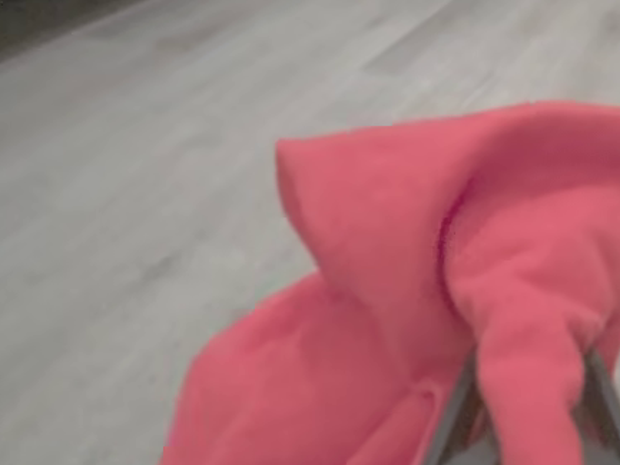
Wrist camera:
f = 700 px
what is distance of the wooden floor near (45, 119) to the camera
The z-distance from the camera to the wooden floor near (45, 119) is 1.51 meters.

what is distance of the point at (351, 102) to the camera
The z-distance from the camera to the point at (351, 102) is 1.41 meters.

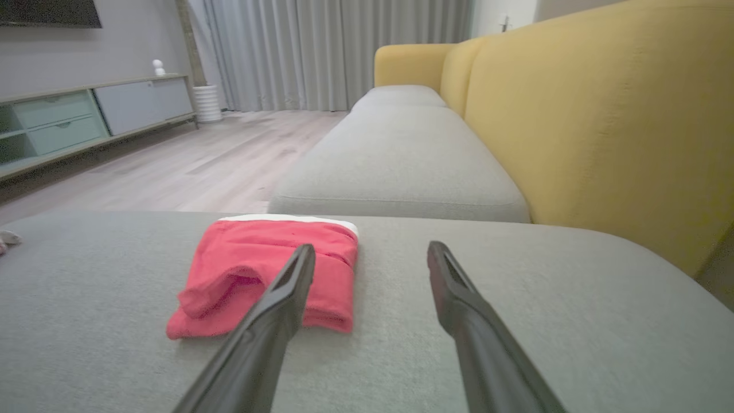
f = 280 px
what is distance of the point at (203, 124) to the camera
The z-distance from the camera to the point at (203, 124) is 2.96 meters.

what is distance of the point at (275, 311) to the camera
The z-distance from the camera to the point at (275, 311) is 0.08 meters.

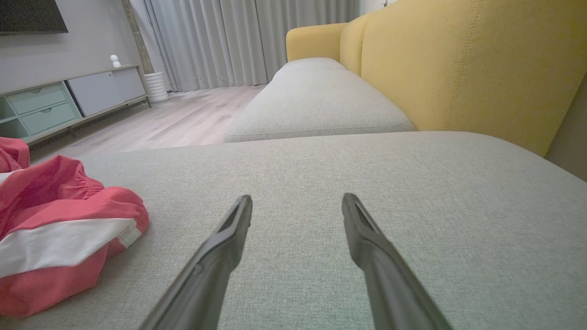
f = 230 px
what is distance of the point at (74, 136) to the camera
The z-distance from the camera to the point at (74, 136) is 1.97 meters.

what is distance of the garment near (54, 239) to the camera
The z-distance from the camera to the garment near (54, 239) is 0.17 meters.

